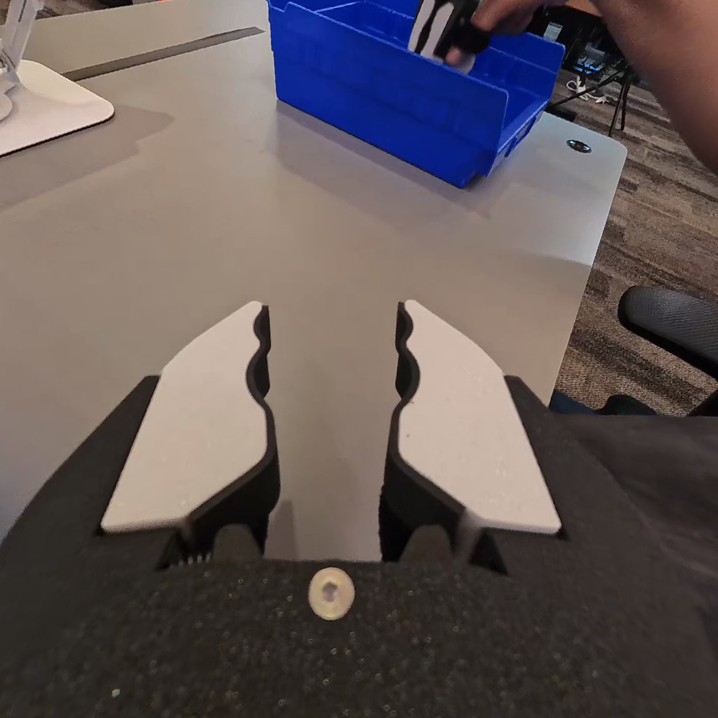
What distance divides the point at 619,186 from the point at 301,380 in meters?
2.499

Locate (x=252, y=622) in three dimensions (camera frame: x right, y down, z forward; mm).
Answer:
(-13, 32, 48)

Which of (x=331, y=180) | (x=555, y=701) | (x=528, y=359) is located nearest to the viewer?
(x=555, y=701)

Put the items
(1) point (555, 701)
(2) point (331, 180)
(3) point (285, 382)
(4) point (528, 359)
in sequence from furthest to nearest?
(2) point (331, 180) > (4) point (528, 359) > (3) point (285, 382) > (1) point (555, 701)

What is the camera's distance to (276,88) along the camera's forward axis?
0.459 metres

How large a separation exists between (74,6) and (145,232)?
3.214 metres

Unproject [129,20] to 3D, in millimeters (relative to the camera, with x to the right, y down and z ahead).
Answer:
(-339, -501, 496)

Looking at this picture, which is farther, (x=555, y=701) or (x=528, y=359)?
(x=528, y=359)

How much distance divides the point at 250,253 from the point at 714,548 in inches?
13.03

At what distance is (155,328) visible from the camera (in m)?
0.241

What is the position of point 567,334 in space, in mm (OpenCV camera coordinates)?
(168, -22, 313)

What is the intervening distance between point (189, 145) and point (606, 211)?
1.521ft

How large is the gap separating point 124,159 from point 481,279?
0.348 m

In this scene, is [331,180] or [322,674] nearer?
[322,674]

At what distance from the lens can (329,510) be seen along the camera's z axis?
0.205 metres

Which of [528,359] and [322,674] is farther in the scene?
[528,359]

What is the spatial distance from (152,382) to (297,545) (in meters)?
0.138

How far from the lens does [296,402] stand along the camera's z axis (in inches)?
9.22

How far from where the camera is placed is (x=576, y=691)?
46mm

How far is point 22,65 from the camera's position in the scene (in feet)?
1.224

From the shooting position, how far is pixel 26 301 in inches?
9.12

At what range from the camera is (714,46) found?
0.945 feet

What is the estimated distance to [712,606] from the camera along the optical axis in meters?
0.195
